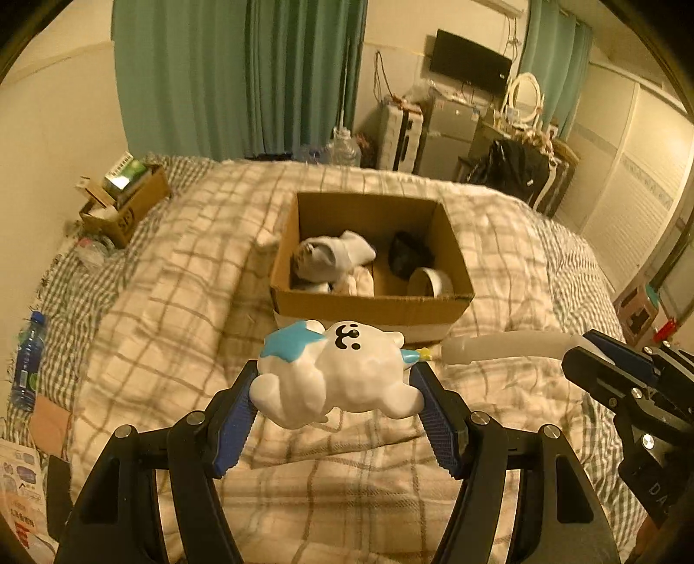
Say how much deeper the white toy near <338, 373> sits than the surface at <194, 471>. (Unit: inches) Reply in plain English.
Along the optical axis, the white toy near <338, 373> is offset behind the surface at <194, 471> by 1.6 inches.
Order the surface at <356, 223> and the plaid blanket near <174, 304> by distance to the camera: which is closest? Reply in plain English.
Comparing the surface at <356, 223> and the plaid blanket near <174, 304>, the smaller distance from the camera belongs to the plaid blanket near <174, 304>.
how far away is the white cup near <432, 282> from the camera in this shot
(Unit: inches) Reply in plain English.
From the look of it, the white cup near <432, 282> is 11.6 inches from the camera.
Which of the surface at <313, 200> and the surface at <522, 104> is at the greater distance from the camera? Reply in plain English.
Between the surface at <522, 104> and the surface at <313, 200>, the one that lies farther from the camera is the surface at <522, 104>.
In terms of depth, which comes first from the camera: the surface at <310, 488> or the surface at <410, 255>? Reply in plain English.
Of the surface at <410, 255> and the surface at <310, 488>, the one nearer the lens is the surface at <310, 488>.
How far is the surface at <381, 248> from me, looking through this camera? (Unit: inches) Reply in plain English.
The surface at <381, 248> has a depth from the camera of 16.4 inches.
